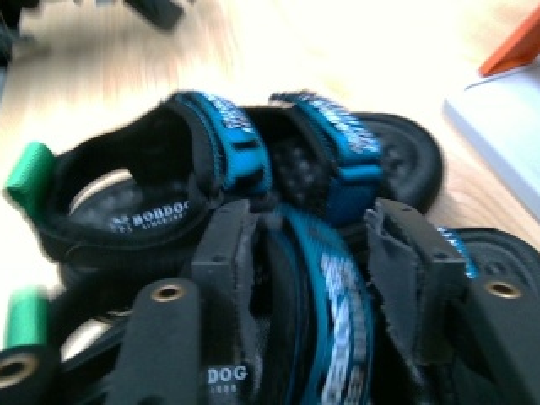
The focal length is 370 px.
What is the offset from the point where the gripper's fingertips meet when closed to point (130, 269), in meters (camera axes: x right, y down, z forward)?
(-0.063, 0.016, 0.023)

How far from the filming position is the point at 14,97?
0.30 meters

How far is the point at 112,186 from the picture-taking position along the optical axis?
19.1 cm

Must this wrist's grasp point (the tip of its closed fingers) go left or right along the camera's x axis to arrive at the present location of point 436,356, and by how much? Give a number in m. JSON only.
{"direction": "right", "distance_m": 0.023}

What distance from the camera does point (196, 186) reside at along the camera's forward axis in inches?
5.21

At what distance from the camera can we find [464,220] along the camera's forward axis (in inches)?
7.39

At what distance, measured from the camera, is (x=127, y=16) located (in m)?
0.35

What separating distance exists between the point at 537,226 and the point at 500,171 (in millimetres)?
36

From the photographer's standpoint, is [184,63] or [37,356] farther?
[184,63]

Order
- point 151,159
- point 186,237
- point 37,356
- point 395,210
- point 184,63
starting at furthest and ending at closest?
point 184,63, point 151,159, point 186,237, point 395,210, point 37,356

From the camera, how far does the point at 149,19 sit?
0.27 meters

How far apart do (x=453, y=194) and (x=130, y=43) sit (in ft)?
0.96

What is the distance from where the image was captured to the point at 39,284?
197mm

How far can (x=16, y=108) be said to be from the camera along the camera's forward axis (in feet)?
0.95

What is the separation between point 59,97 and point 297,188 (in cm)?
23.4

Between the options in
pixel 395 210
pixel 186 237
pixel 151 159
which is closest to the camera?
pixel 395 210

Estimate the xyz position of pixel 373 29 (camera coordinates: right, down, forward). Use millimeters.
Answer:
(85, -141, 296)

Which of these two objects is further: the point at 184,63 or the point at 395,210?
the point at 184,63

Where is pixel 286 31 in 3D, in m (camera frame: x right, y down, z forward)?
(0.014, -0.146, 0.310)

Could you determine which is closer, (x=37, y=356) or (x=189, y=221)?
(x=37, y=356)

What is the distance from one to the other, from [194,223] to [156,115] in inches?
2.26

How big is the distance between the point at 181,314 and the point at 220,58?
0.903ft

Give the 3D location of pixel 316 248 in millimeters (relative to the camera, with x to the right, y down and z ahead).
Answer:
(13, 13, 100)

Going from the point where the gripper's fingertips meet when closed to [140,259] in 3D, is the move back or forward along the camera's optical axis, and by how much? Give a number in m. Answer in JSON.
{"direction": "forward", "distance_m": 0.021}

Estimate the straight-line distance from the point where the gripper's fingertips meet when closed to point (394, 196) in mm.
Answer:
69

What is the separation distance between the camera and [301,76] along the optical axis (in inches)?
10.72

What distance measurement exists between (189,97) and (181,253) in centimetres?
6.3
